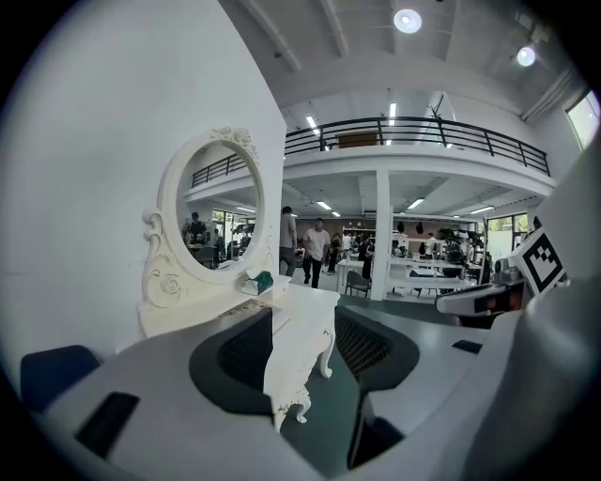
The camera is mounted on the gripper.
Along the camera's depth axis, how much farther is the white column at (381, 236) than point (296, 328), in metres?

Relative to point (296, 328), the white column at (381, 236) is further back by 1.66 m.

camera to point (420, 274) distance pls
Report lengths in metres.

Seen from the camera, point (420, 274) lies at a depth of 2.56 m.

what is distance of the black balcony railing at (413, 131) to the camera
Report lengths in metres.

The range from the camera to the black balcony railing at (413, 131) is 1.99 m.

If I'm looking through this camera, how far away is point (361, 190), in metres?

The distance between the camera and point (361, 190) comes out to 3.40 m.

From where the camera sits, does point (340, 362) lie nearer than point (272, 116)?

No.

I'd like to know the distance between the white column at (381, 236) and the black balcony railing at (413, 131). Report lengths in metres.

Going straight from the white column at (381, 236) to the black balcony railing at (413, 131) covers 2.32 m.

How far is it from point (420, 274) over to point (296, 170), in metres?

The actual distance between point (420, 274) and point (296, 170) is close to 3.55 m.

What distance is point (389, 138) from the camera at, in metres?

Point (389, 138) lies at roughly 2.20 m from the camera.

